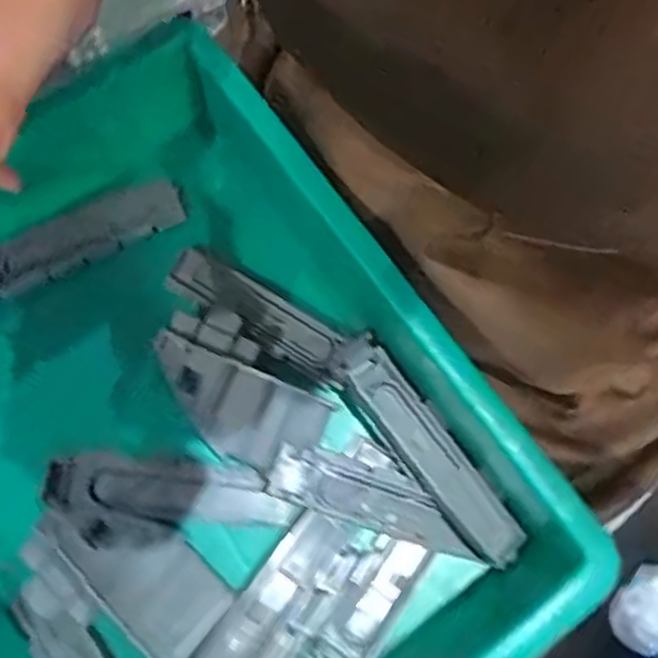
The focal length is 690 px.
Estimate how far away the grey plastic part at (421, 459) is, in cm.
36.0
